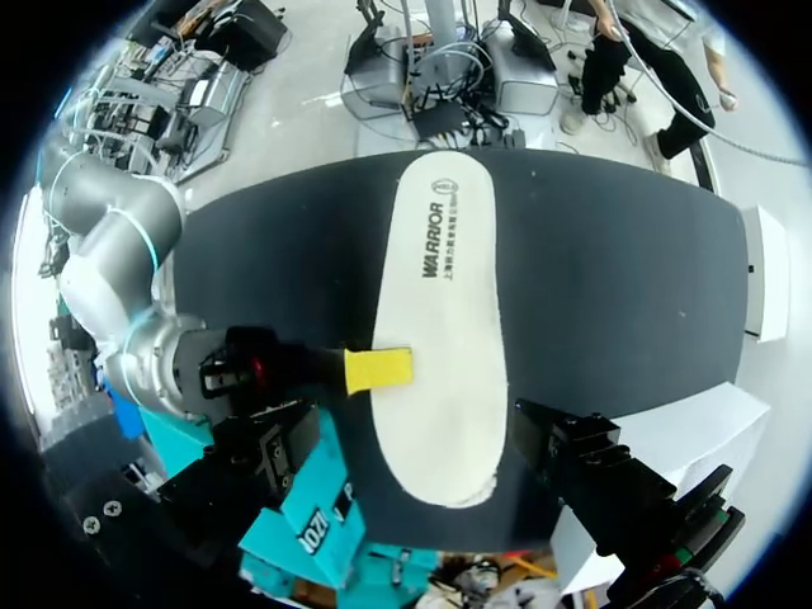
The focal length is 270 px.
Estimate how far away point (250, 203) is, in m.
0.34
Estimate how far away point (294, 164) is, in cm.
108.4
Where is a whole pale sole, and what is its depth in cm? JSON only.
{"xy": [439, 330], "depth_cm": 15.7}
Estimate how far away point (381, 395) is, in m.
0.16
